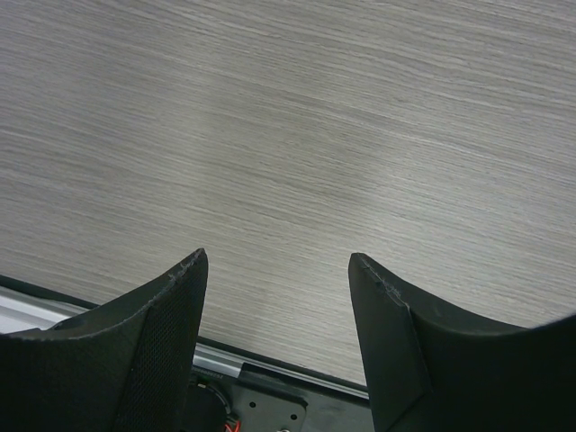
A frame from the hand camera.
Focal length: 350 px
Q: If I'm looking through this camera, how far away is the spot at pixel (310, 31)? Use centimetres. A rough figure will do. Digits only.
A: 27
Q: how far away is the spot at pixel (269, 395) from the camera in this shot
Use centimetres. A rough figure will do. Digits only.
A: 33
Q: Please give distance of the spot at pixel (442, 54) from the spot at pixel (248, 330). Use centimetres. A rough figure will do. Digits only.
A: 28
